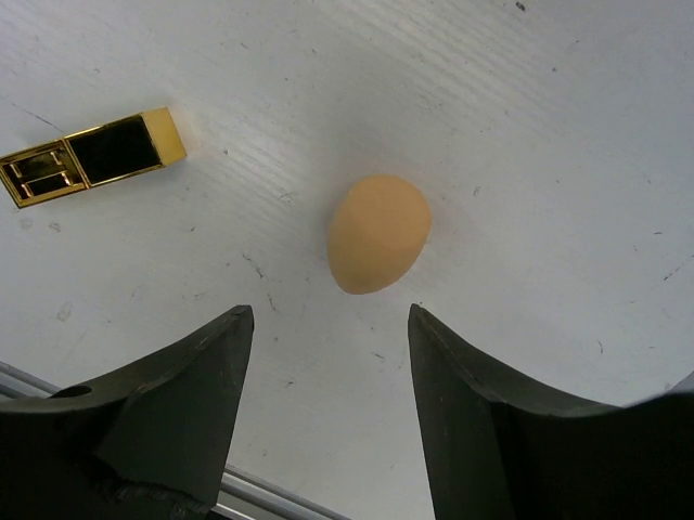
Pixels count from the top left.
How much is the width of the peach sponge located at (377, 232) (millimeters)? 40
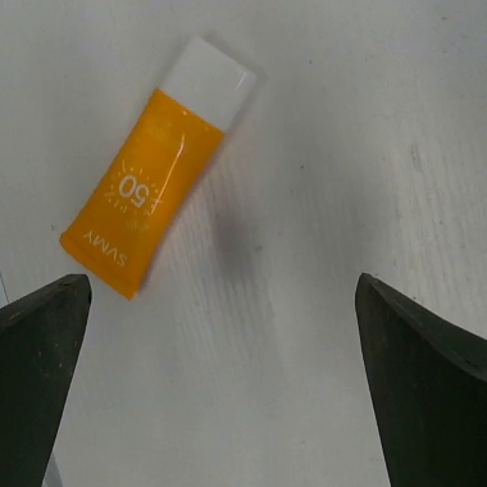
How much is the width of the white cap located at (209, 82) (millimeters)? 31
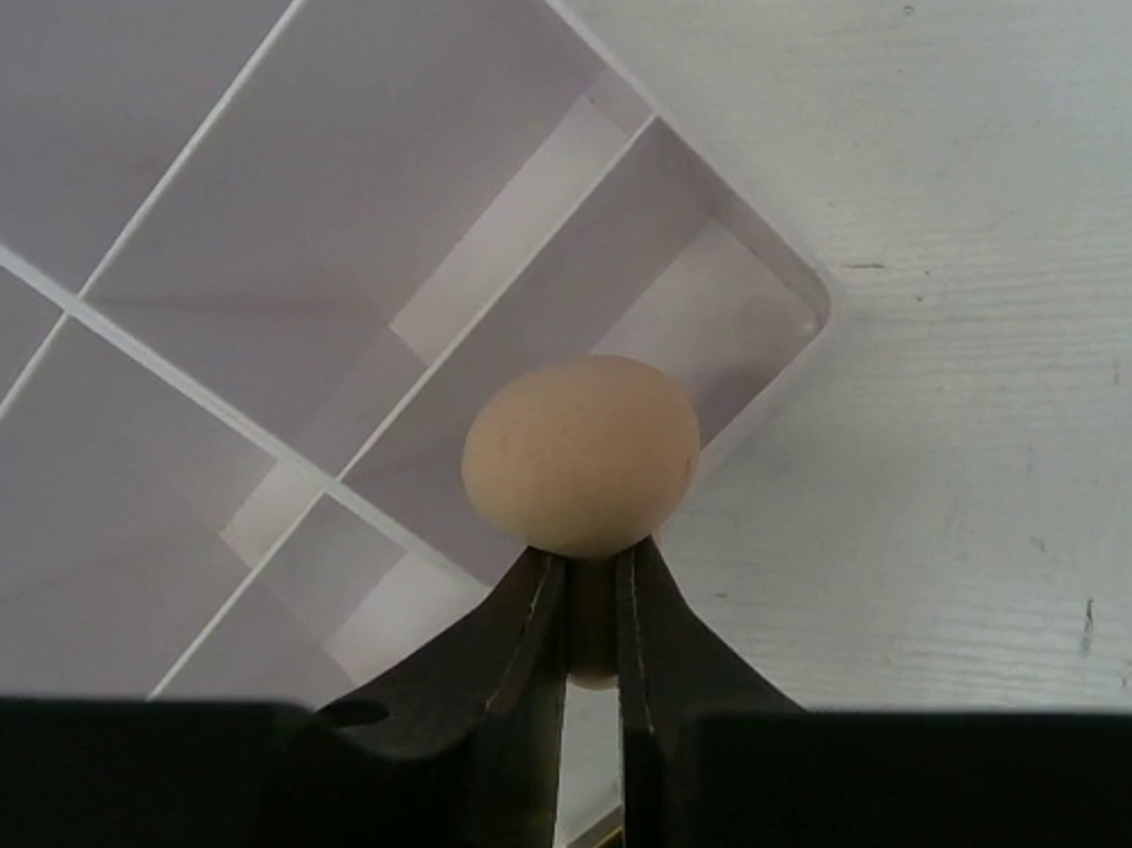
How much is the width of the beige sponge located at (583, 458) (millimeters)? 35
